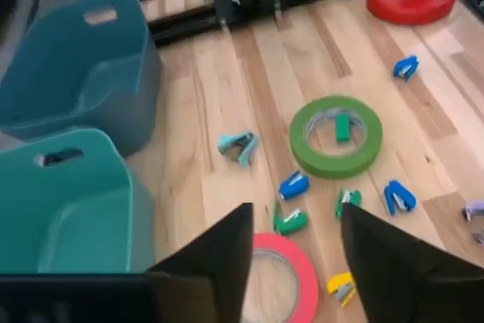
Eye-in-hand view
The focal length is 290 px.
Prompt: what move, relative to the hand itself, reaches the yellow stapler
Reply in plain English.
Response: 6.0 centimeters to the right, 16.1 centimeters down and 14.2 centimeters forward to reach the yellow stapler.

